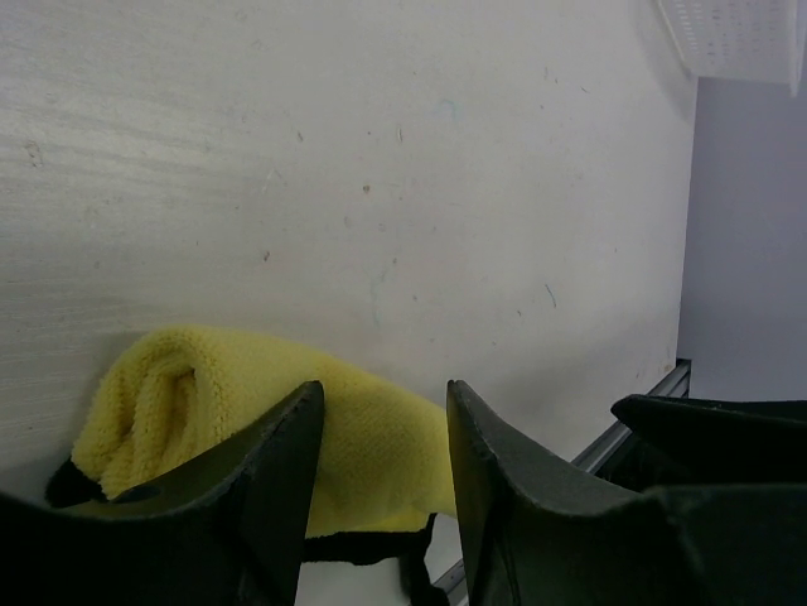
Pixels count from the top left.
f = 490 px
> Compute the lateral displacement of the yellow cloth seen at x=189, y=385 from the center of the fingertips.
left by 4.5 cm
